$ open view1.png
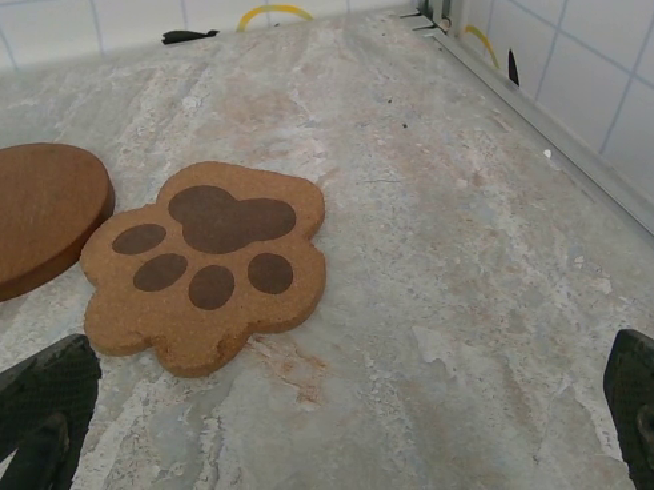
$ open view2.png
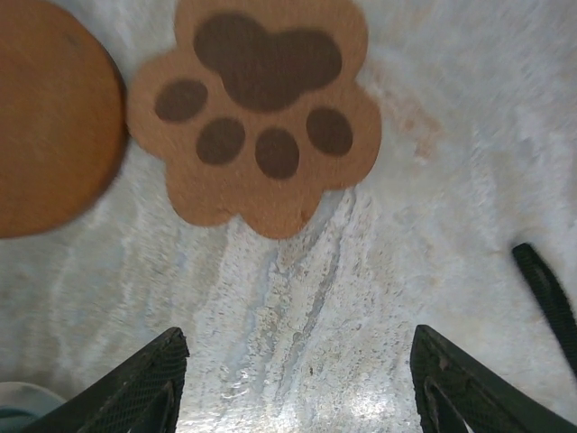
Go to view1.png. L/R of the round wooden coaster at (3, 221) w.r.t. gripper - left
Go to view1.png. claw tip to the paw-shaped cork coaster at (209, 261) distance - 0.160 m
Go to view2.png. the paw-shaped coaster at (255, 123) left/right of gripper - left
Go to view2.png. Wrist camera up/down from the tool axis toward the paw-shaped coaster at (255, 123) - up
